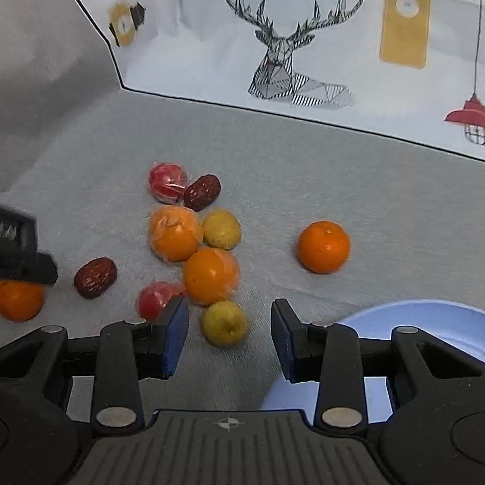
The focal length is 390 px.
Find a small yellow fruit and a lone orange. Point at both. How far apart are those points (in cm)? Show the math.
Small yellow fruit: pixel (224, 322), depth ~ 21.4 cm
Lone orange: pixel (323, 245), depth ~ 25.1 cm
Difference in the image plane ~ 7.7 cm
Depth difference = 25.1 - 21.4 = 3.7 cm
Total distance = sqrt(difference in the image plane**2 + depth difference**2) = sqrt(7.7**2 + 3.7**2) = 8.5 cm
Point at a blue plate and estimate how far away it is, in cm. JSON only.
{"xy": [438, 324], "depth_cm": 20.4}
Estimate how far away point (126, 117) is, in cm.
40.3
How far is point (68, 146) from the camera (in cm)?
36.9
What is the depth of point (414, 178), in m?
0.326
